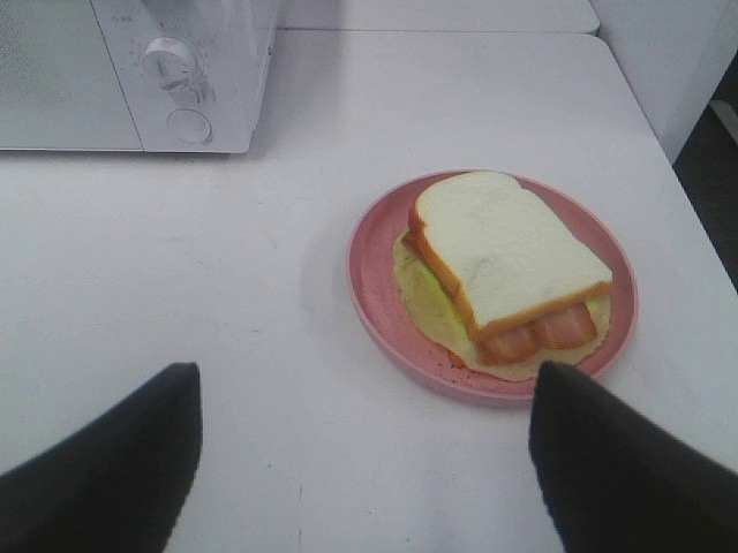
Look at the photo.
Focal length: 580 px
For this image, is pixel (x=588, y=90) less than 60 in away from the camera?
Yes

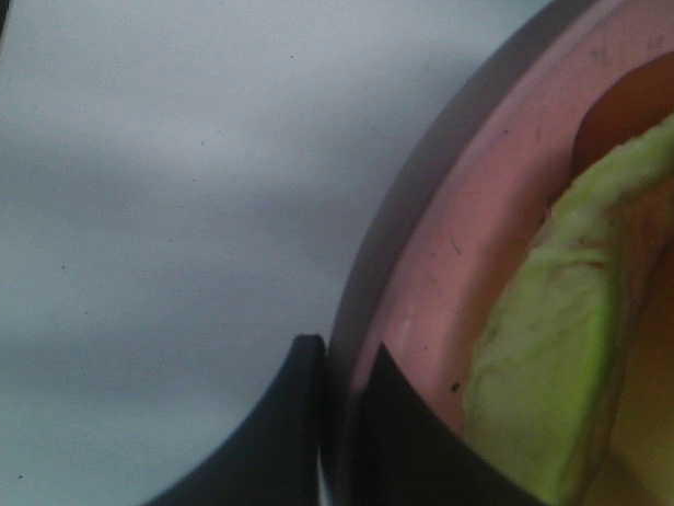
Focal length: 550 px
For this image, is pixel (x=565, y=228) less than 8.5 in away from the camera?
Yes

